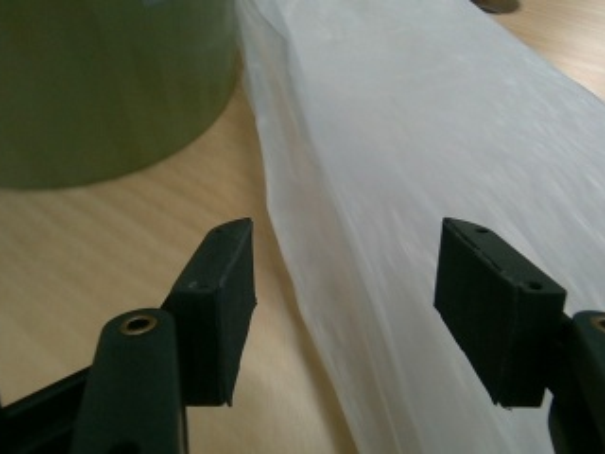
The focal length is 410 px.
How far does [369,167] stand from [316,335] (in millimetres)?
90

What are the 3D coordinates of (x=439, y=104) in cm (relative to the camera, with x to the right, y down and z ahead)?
(7.8, -6.9, 23.1)

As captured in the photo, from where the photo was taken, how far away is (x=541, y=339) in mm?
70

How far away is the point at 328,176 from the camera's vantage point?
0.196 metres

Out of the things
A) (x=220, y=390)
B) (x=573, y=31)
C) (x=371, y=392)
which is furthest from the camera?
(x=573, y=31)

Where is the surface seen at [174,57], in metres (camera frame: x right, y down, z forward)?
(-0.052, -0.070, 0.170)

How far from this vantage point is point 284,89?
23.5cm

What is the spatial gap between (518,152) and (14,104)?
0.736ft

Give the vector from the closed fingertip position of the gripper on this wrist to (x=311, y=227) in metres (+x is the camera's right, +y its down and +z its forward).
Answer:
(-0.007, -0.006, 0.065)

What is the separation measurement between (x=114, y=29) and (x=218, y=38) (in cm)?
5.8

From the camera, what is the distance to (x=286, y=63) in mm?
252

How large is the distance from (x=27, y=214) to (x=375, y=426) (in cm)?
16.4

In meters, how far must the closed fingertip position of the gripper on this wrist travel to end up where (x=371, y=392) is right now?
0.056

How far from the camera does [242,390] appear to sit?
0.136 meters

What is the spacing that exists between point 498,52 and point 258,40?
0.519 ft

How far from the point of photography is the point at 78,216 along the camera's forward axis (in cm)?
17.7

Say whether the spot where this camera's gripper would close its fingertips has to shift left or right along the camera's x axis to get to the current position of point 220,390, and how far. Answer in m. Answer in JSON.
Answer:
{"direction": "left", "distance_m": 0.026}

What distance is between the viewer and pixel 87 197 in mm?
184

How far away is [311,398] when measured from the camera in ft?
0.443

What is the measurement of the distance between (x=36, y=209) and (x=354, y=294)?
0.141m

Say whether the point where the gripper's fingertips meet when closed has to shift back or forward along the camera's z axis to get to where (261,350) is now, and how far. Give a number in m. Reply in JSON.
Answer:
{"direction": "forward", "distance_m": 0.032}

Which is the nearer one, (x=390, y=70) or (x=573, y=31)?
(x=390, y=70)

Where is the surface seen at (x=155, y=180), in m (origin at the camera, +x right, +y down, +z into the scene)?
(-0.067, -0.021, 0.191)

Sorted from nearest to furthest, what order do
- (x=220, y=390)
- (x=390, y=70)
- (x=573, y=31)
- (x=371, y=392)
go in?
(x=220, y=390) < (x=371, y=392) < (x=390, y=70) < (x=573, y=31)

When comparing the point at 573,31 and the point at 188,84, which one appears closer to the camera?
the point at 188,84

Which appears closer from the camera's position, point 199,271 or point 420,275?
point 199,271

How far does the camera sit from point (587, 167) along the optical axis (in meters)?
0.204
